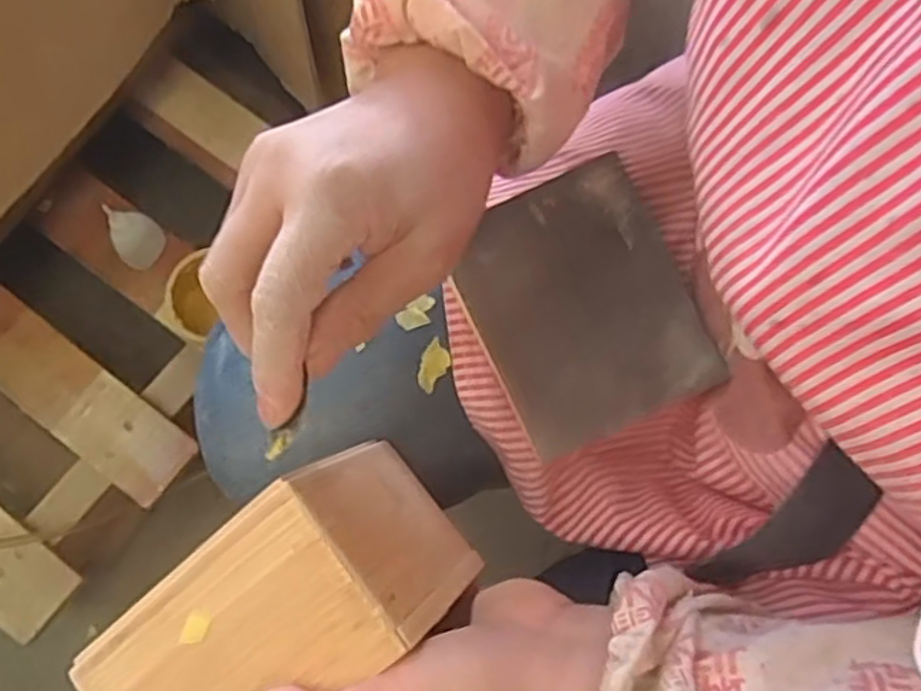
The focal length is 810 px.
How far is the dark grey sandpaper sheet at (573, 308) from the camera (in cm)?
38.2
